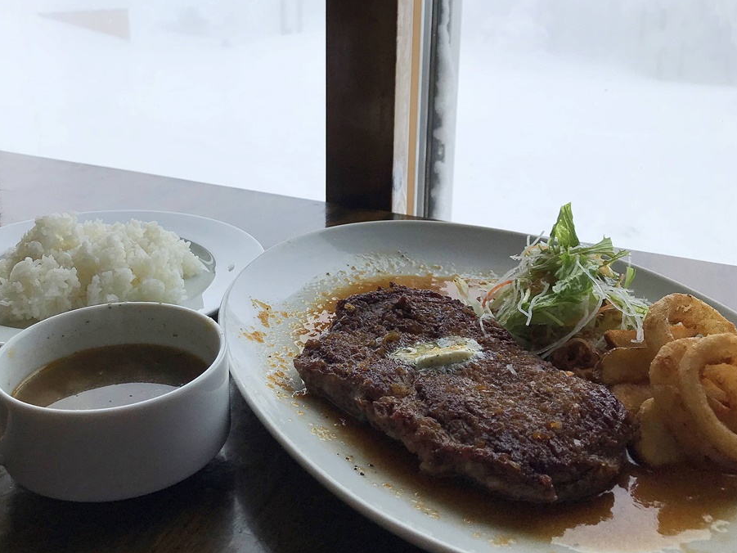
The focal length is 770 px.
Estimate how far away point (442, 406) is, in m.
0.383
